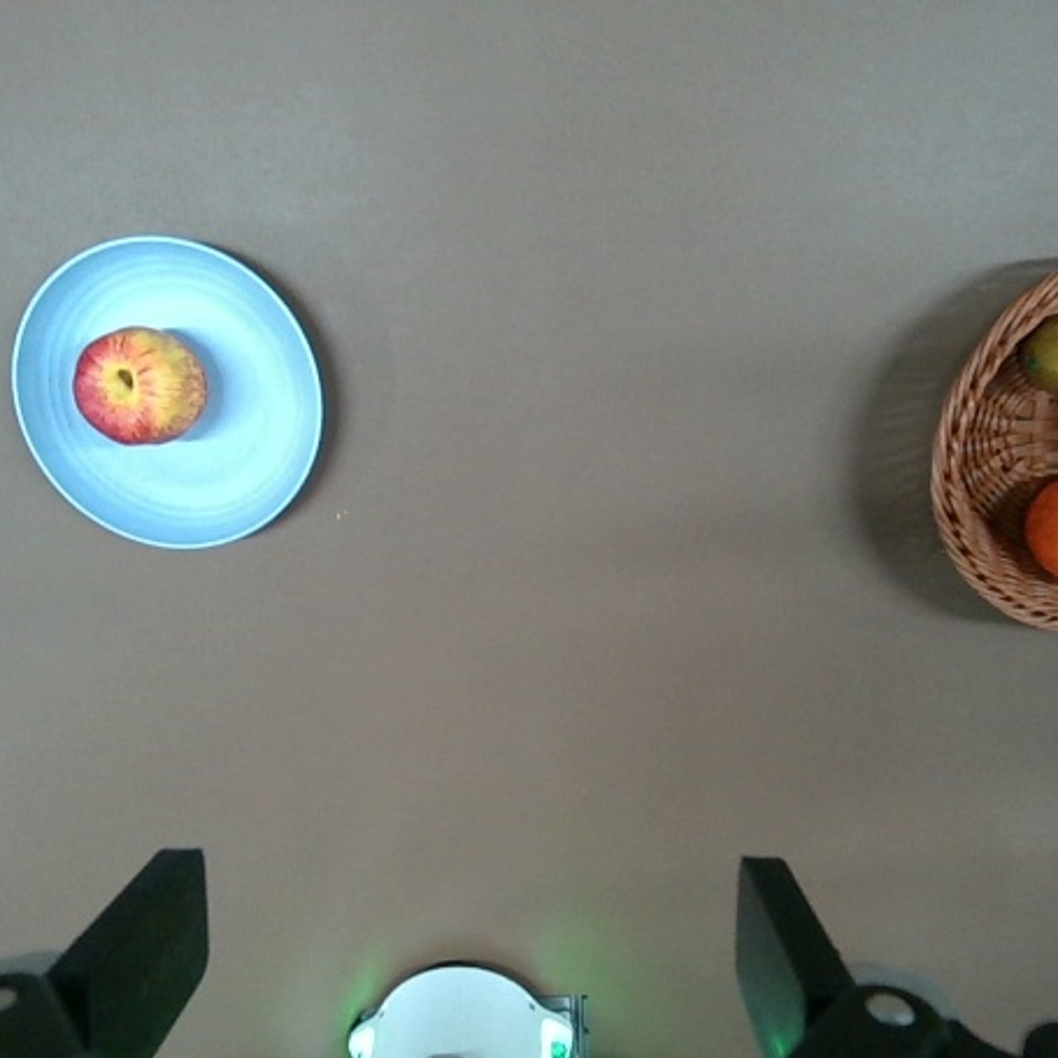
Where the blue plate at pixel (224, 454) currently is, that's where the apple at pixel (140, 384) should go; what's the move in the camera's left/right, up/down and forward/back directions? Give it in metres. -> 0.027 m to the right, 0.033 m down, 0.070 m forward.
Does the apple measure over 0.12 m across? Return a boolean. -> False
